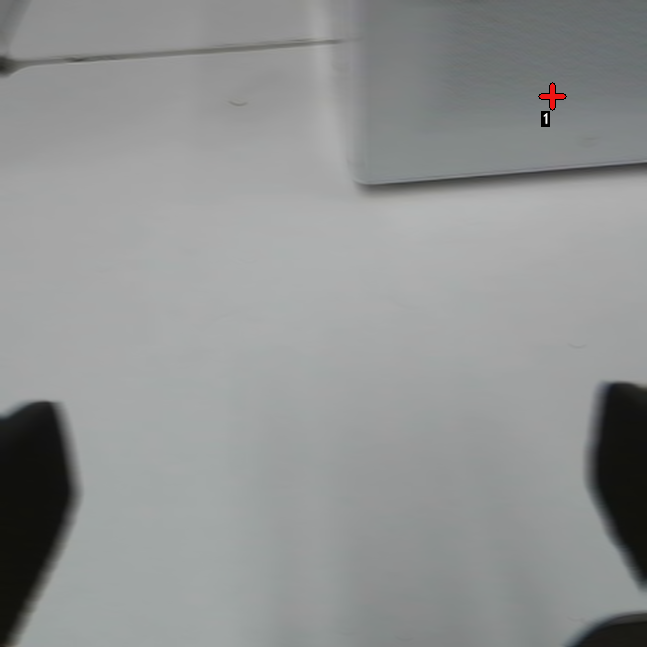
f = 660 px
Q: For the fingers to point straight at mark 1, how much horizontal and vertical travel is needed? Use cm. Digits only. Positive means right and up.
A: 16.1, 3.5
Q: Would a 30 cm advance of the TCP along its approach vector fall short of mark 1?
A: yes
